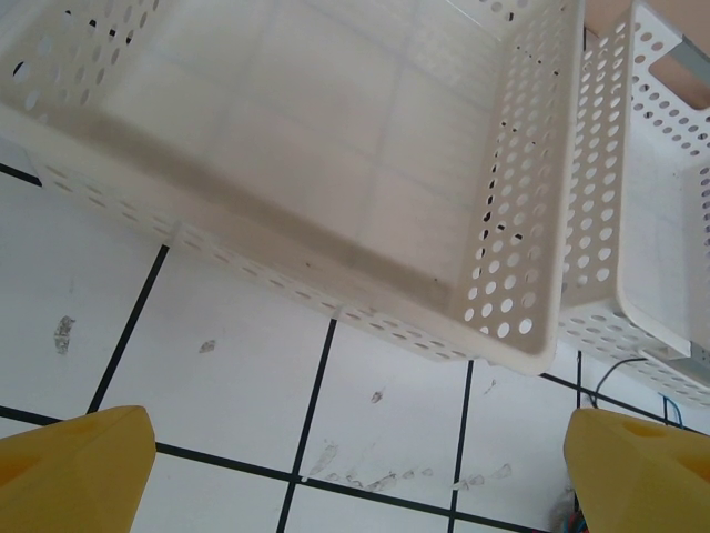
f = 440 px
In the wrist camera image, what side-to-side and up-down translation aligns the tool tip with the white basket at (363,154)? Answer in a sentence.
Move 0.2 inches right and 0.4 inches up to align with the white basket at (363,154).

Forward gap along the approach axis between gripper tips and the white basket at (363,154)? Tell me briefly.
9.0 inches in the pointing direction.

